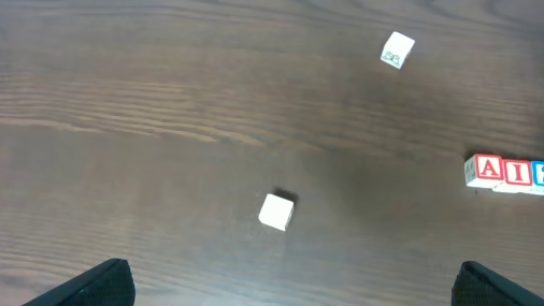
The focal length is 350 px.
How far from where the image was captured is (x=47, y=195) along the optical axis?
0.447 m

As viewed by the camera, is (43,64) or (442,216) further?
(43,64)

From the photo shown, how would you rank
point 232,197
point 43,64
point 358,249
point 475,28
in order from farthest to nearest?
point 43,64 > point 475,28 > point 232,197 > point 358,249

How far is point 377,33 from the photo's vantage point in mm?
489

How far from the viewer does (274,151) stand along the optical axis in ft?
1.444

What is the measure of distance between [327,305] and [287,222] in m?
0.099

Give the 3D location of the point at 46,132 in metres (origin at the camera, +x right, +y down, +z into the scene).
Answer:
(-0.301, -0.027, 0.481)

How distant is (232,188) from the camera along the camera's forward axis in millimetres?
429

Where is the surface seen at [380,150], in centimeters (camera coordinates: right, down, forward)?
(13.4, -0.3, 42.7)

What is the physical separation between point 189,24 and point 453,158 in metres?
0.412

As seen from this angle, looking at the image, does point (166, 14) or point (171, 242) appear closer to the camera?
point (171, 242)

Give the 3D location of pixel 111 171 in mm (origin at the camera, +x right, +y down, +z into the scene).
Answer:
(-203, 23, 451)

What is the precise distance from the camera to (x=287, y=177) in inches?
16.79

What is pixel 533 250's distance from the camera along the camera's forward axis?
1.212ft

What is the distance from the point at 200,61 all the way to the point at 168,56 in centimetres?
4.9

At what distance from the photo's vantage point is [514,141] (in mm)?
415

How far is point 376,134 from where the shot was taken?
1.428 ft

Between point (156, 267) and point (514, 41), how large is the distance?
1.810 ft

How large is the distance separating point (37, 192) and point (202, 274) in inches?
9.44

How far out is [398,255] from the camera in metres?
0.382

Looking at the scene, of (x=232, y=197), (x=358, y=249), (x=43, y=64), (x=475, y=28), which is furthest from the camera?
(x=43, y=64)

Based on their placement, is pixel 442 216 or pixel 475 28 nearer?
pixel 442 216

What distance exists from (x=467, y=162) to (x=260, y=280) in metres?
0.278
